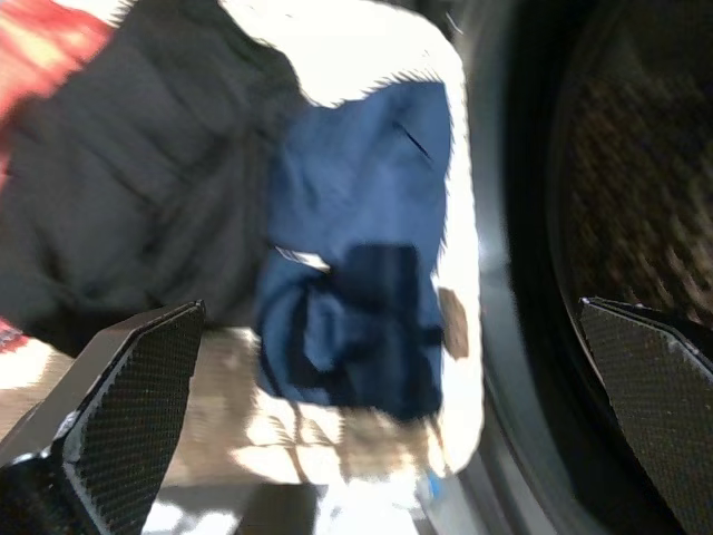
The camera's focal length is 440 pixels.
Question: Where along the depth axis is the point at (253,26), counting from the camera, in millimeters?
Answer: It's 292 mm away.

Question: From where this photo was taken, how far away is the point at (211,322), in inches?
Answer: The camera is 12.2 in from the point at (211,322).

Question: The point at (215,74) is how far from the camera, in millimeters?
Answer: Depth: 292 mm.

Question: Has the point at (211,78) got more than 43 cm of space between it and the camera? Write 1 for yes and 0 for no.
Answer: 0

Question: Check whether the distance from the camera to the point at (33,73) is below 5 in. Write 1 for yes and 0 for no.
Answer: 0

